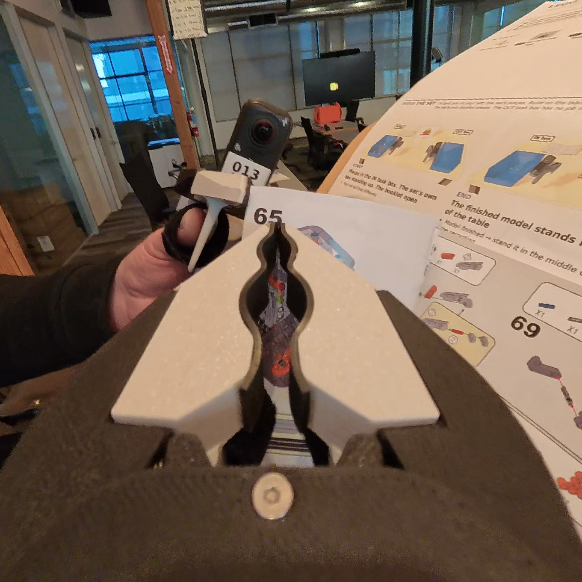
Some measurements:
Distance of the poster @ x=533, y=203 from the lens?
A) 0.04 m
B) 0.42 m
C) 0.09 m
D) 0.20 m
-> D) 0.20 m
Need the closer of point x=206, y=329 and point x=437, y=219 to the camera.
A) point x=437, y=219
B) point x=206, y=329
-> B) point x=206, y=329
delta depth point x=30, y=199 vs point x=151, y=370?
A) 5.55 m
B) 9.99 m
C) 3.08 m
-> C) 3.08 m
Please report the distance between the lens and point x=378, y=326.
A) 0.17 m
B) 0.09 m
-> B) 0.09 m
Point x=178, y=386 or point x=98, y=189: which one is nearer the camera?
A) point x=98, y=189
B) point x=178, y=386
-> B) point x=178, y=386
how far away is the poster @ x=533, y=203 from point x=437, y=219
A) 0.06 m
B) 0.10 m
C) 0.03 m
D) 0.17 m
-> A) 0.06 m
